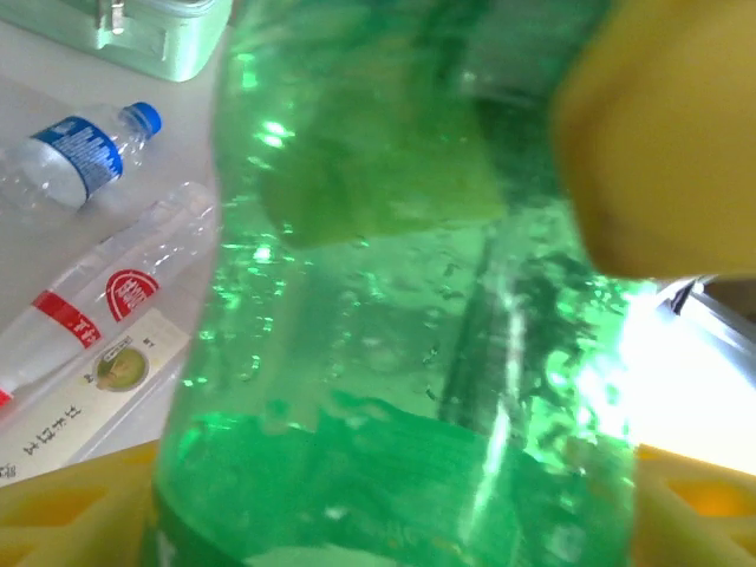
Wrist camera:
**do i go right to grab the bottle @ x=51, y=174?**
No.

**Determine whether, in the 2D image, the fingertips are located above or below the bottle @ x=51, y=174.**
Below.

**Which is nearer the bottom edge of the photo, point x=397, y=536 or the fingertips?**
Point x=397, y=536.

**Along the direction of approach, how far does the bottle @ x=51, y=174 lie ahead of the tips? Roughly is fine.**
Roughly 0.26 metres.

